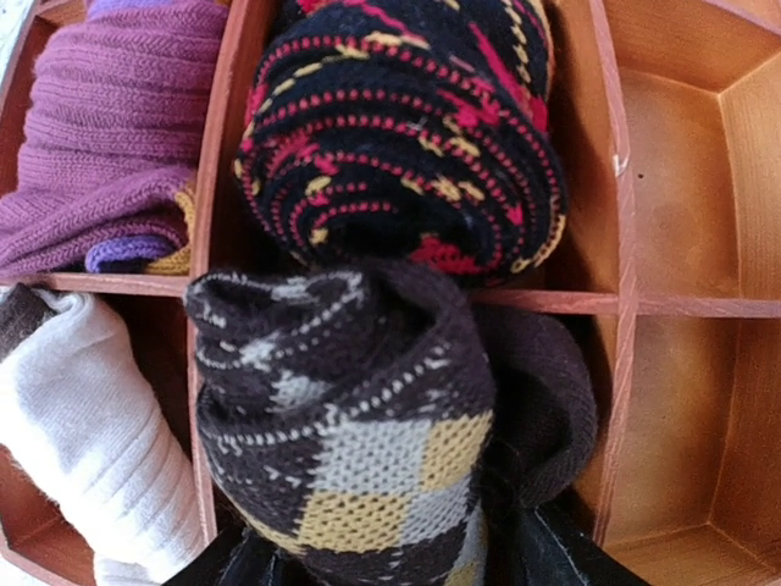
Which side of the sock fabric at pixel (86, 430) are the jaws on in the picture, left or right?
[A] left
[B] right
[B]
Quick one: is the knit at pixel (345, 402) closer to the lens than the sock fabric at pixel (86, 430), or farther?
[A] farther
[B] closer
[B]
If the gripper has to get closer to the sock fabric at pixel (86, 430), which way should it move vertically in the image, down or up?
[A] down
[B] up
[B]
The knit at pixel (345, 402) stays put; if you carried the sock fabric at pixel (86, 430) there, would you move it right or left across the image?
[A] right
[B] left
[A]
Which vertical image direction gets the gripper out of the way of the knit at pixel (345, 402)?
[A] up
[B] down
[B]
